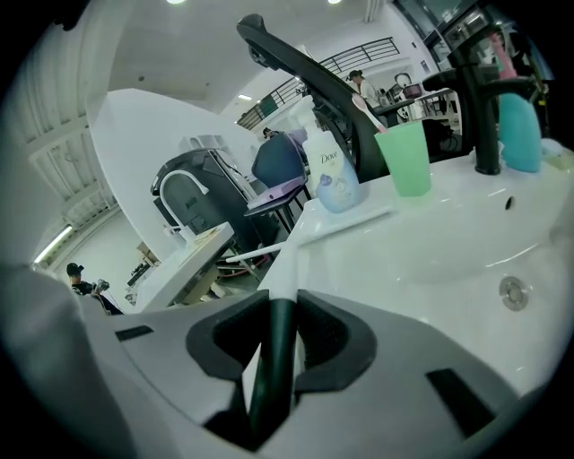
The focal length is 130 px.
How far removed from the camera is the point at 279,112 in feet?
14.133

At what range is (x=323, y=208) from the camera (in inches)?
9.50

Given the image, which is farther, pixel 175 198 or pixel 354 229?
pixel 175 198

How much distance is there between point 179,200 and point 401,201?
3.751 feet

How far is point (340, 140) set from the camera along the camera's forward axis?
0.383 meters

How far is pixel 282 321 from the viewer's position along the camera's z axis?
0.085 metres

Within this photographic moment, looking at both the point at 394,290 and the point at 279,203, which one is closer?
the point at 394,290

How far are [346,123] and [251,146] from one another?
3.705 m

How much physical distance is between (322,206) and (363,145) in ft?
0.625

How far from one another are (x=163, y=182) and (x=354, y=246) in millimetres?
729

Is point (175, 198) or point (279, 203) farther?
point (175, 198)

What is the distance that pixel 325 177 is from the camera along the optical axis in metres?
0.176

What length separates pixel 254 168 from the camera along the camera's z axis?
3.420 ft

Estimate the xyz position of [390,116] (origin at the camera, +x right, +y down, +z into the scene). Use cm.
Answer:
(51.2, -53.6, 45.1)

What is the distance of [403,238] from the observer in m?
0.114

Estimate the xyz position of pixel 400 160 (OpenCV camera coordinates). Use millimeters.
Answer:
(143, -81, 130)

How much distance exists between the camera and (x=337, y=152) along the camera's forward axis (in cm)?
16.2
